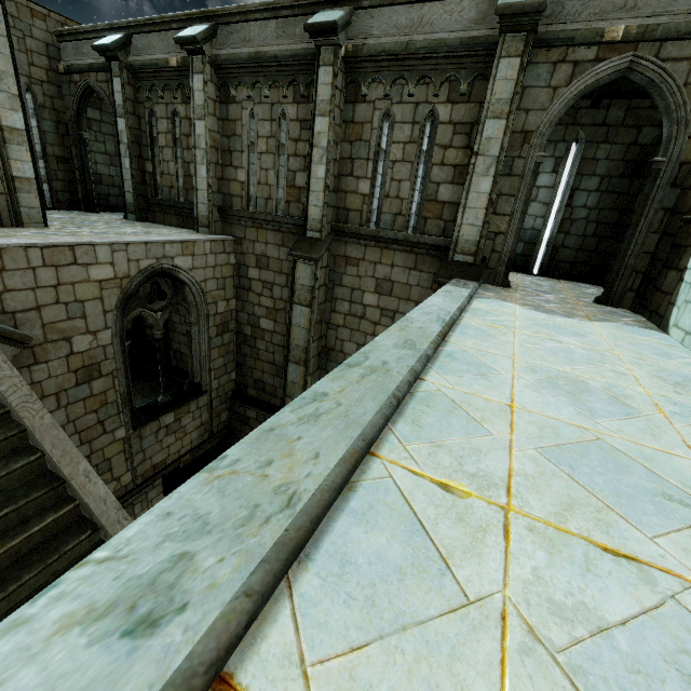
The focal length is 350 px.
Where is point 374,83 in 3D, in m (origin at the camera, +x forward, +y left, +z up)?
(7.49, -0.62, 5.67)

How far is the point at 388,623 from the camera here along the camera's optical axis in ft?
3.51

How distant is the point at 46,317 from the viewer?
643cm

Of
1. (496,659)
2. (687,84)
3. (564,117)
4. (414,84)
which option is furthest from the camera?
(564,117)

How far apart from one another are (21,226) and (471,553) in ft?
33.6

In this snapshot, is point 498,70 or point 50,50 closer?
point 498,70

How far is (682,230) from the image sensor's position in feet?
17.9

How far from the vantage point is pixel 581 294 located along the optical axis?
25.1 feet

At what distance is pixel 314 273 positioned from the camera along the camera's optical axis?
8617mm

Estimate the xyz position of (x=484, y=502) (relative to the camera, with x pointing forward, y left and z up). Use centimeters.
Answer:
(158, -64, -72)

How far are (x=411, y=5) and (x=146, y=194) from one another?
9151 millimetres

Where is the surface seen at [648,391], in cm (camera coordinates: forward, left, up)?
(300, -263, -40)

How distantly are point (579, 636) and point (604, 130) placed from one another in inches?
433

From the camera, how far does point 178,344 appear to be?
12.7 m

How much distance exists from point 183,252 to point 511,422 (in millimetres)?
8763

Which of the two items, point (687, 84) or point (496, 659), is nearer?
point (496, 659)

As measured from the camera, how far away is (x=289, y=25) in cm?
780

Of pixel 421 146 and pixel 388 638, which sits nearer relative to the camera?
pixel 388 638

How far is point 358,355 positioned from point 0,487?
4632 millimetres

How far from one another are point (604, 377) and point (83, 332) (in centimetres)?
869

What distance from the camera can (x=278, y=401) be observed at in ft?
37.3

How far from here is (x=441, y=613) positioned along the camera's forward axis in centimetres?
112

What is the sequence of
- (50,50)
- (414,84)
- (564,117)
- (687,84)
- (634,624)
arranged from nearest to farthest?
1. (634,624)
2. (687,84)
3. (414,84)
4. (564,117)
5. (50,50)
